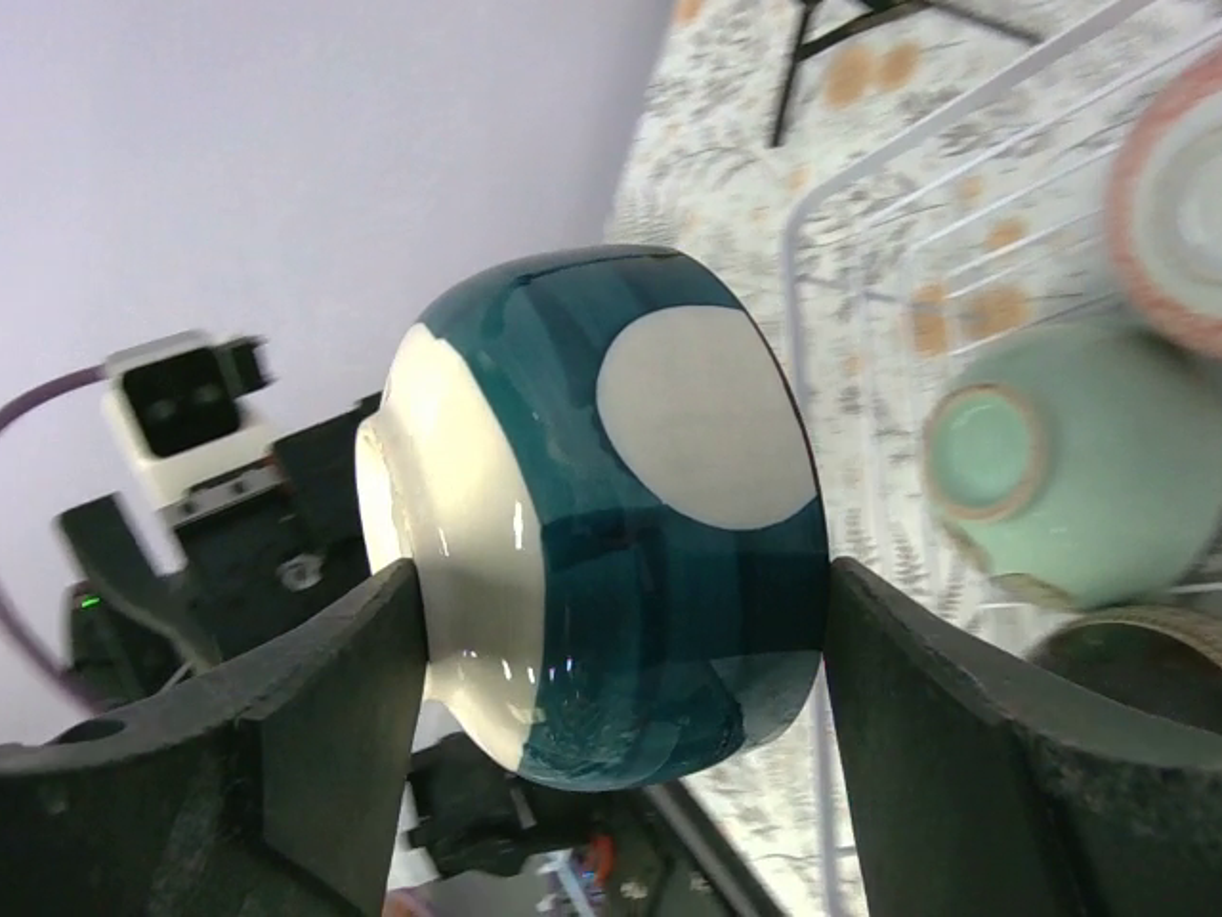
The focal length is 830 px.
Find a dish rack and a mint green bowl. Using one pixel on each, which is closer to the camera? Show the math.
Dish rack: pixel (942, 243), depth ≈ 43.8 cm
Mint green bowl: pixel (1077, 430), depth ≈ 28.6 cm
Compare the depths: 28.6 < 43.8
Closer: mint green bowl
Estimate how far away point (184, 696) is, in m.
0.084
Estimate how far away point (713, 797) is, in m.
0.534
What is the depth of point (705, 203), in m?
0.623
